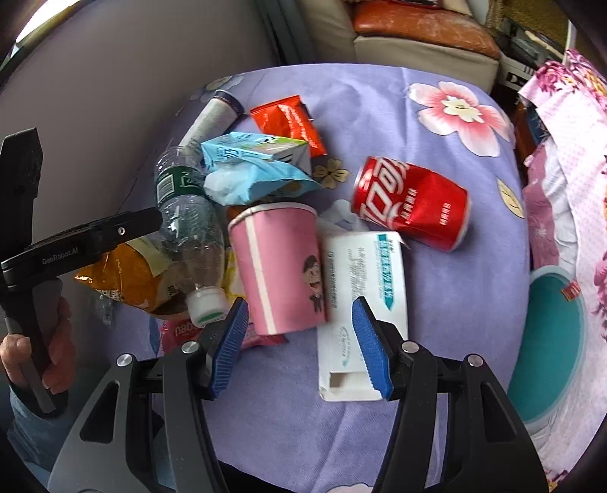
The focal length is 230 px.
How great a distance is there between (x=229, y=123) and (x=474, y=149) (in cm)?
32.8

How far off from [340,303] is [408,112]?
0.250 metres

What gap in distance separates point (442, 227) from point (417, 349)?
0.116 metres

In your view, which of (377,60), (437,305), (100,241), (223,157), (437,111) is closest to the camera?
(100,241)

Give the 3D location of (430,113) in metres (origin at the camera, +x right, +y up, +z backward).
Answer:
(0.168, 0.169, -0.229)

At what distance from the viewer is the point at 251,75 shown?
14.34 inches

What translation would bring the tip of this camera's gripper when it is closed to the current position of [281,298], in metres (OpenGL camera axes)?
(-0.013, 0.002, -0.017)

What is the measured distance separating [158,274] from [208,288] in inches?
2.25

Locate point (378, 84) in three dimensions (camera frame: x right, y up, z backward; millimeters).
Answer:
(115, 236, -270)

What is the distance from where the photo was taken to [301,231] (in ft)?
0.523

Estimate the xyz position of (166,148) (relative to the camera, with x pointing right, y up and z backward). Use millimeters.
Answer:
(-244, 176, -350)

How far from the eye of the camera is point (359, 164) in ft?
0.771

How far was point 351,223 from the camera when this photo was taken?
215 mm

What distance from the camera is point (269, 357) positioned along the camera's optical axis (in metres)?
0.192

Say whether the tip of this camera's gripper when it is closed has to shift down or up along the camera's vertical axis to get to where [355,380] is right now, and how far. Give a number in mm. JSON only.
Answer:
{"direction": "down", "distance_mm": 76}

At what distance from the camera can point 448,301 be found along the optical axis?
16.8cm

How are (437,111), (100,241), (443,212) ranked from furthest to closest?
(437,111) > (443,212) > (100,241)

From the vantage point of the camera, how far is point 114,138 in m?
0.327

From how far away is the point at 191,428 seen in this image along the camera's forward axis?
0.039 meters

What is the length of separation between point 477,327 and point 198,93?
60.2 cm

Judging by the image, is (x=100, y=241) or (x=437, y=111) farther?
(x=437, y=111)

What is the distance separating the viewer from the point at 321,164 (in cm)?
24.8

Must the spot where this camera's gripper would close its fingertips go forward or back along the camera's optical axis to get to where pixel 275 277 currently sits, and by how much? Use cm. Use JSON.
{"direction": "forward", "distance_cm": 1.9}

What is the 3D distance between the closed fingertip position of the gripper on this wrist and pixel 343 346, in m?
0.059

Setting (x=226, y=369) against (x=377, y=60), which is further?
(x=377, y=60)

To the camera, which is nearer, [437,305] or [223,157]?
[437,305]
